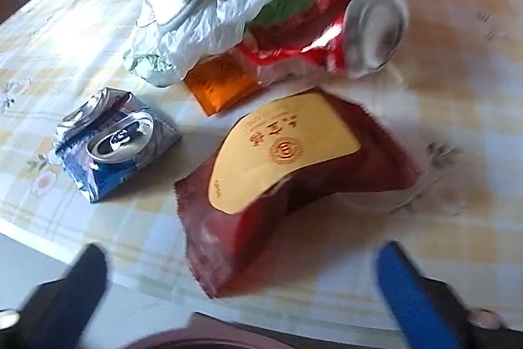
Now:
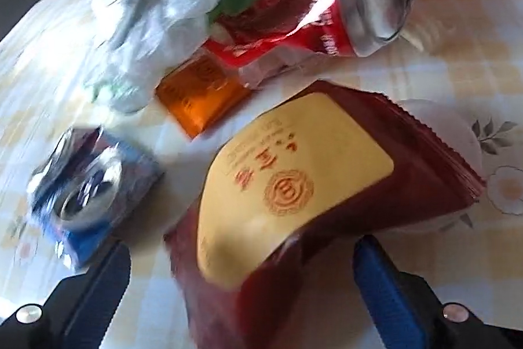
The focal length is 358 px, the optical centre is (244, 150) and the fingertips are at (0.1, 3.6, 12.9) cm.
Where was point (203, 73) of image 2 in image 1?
[225, 68]
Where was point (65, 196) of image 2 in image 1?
[97, 140]
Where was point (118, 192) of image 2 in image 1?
[149, 142]
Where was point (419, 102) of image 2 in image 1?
[390, 119]
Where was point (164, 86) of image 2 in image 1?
[193, 71]
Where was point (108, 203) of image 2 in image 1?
[138, 149]
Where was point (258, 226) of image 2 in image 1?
[262, 169]
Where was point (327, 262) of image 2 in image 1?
[301, 220]
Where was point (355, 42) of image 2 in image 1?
[349, 65]
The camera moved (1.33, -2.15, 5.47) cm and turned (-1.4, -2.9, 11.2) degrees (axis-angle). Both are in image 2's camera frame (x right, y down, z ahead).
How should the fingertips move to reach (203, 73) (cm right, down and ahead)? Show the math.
Same point in image 1: (225, 68)
Lens distortion: small
Without the rotation = (225, 68) rotated by (1.4, 2.9, -11.2) degrees = (227, 63)
Shift in x = 227 − 203 = 24 px
Pixels from centre = 227 − 244 = -17 px
Depth = (focal length × move right − pixels from centre × move ahead) ÷ shift = (358 × 1.33 − (-17) × 5.47) ÷ 24 = (476.14 − (-92.99)) ÷ 24 = 569.13 ÷ 24 = 23.7 cm
Right of the camera = (x − centre x) × depth ÷ focal length = (203 − 244) × 23.7 ÷ 358 = -2.7 cm
Down from the camera = (y − centre y) × depth ÷ focal length = (73 − 150) × 23.7 ÷ 358 = -5.1 cm
From the fingertips = (right, down, depth) − fingertips = (-2.7, -5.1, 23.7) − (0.1, 3.6, 12.9) = (-2.8, -8.7, 10.8) cm
Between the fingers? no
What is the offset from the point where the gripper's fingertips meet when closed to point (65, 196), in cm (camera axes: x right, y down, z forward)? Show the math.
Same point in image 1: (97, 140)
Lens distortion: too large to triangulate
Depth ≈ 18.6 cm
Right of the camera ≈ -10.2 cm
Down from the camera ≈ 2.7 cm
From the fingertips = (right, down, depth) − fingertips = (-10.2, 2.7, 18.6) − (0.1, 3.6, 12.9) = (-10.3, -0.9, 5.7) cm
Between the fingers? no
